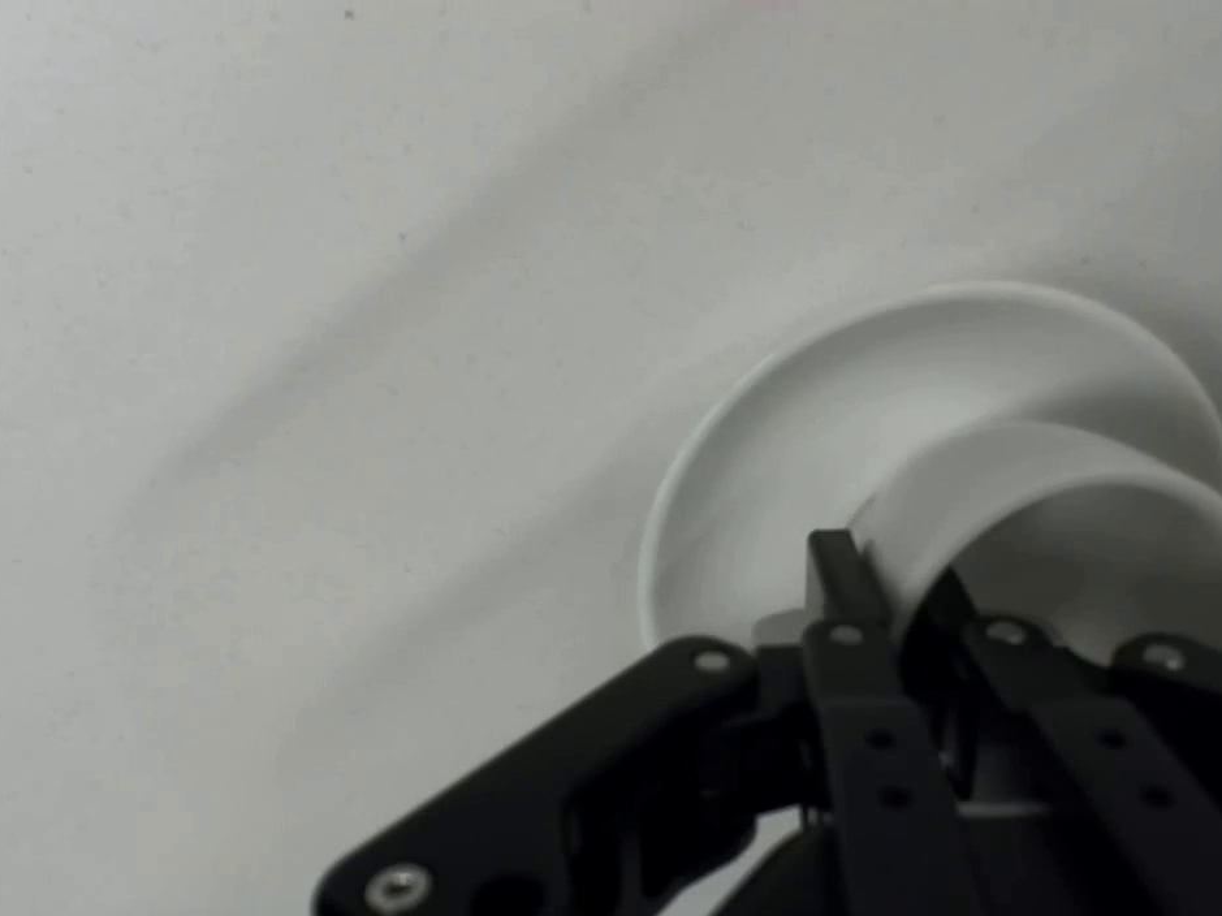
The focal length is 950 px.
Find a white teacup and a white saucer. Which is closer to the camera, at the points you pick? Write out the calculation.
White teacup: at (972, 474), depth ~ 16.1 cm
White saucer: at (739, 469), depth ~ 18.9 cm
Compare the depths: 16.1 < 18.9
Closer to the camera: white teacup
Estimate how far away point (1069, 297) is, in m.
0.171
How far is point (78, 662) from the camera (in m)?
0.201
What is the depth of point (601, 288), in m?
0.179
